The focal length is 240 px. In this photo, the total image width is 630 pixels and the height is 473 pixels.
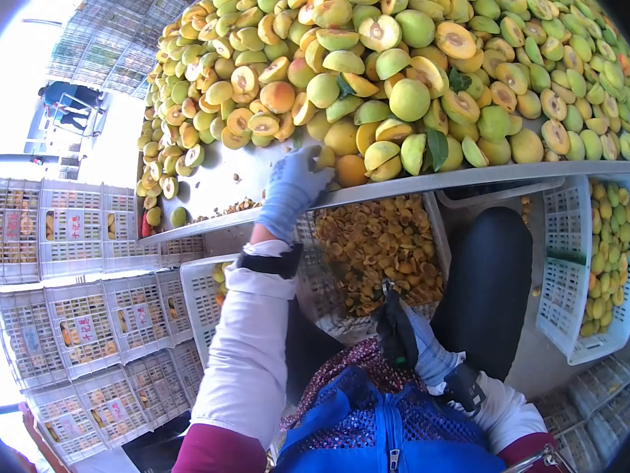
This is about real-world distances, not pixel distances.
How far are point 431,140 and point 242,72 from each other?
36.3 cm

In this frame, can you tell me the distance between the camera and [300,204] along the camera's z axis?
1.041ft

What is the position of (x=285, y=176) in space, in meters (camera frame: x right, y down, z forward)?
(-0.040, -0.081, 0.321)

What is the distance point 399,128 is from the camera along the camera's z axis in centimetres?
29.8

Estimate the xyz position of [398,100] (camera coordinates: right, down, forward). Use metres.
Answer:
(0.105, -0.172, 0.256)

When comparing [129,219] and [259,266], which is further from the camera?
[129,219]

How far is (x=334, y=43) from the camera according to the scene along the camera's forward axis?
0.251 meters

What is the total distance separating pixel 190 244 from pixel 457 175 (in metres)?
1.104

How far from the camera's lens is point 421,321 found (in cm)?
31.4

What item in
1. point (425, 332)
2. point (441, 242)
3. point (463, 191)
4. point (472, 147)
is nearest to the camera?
point (472, 147)

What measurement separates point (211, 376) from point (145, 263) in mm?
836

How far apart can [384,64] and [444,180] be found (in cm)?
17.8

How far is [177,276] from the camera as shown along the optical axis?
980 millimetres

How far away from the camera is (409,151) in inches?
11.62

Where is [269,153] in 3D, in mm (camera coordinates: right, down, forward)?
(-93, -169, 467)

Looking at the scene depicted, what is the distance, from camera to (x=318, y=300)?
2.053ft

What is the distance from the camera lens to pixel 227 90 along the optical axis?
1.311 ft

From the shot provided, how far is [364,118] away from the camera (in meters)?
0.316

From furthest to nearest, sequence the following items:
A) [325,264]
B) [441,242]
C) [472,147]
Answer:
[325,264] → [441,242] → [472,147]

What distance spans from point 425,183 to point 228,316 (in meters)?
0.316

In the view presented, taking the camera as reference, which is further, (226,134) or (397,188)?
(226,134)

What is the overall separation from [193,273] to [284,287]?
679 mm

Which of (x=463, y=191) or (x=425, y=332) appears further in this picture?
(x=463, y=191)
